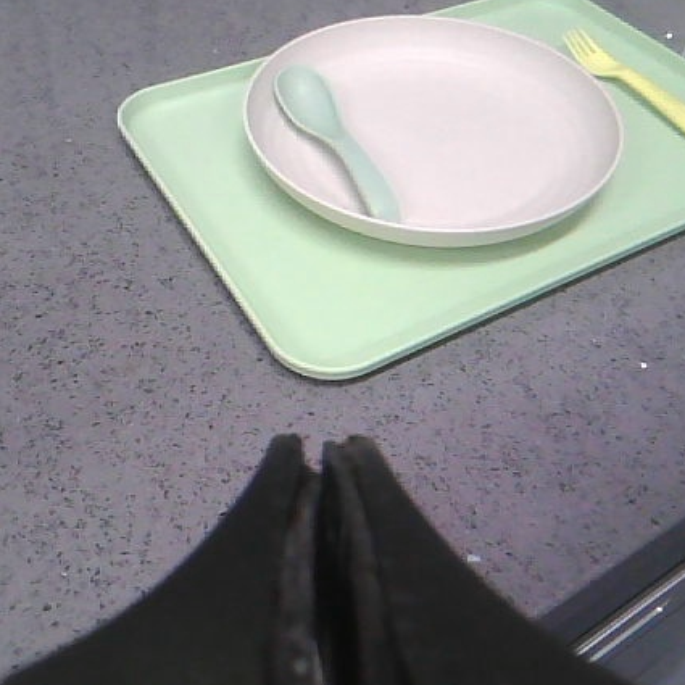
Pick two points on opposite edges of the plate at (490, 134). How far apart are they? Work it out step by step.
Real span ≈ 21.8 cm
Edges: (247, 131), (621, 131)
Apparent span = 621 - 247 = 374 px
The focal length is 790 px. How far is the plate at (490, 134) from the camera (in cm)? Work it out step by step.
Distance from the camera = focal length * real span / apparent span = 790 * 21.8 / 374 = 46.0 cm
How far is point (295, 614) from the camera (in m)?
0.073
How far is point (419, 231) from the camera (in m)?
0.398
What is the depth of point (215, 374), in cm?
37.0
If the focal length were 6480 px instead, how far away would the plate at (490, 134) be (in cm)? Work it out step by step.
Distance from the camera = focal length * real span / apparent span = 6480 * 21.8 / 374 = 377.7 cm
